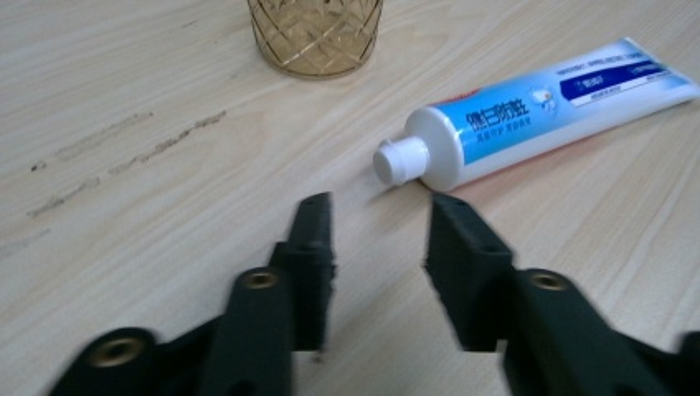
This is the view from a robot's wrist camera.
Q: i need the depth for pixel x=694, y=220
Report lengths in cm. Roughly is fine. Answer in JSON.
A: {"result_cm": 17}
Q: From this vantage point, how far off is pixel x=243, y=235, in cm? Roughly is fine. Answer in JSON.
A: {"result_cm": 15}
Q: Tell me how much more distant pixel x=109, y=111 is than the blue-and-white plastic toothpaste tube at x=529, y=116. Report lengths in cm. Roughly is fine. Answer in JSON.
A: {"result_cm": 3}
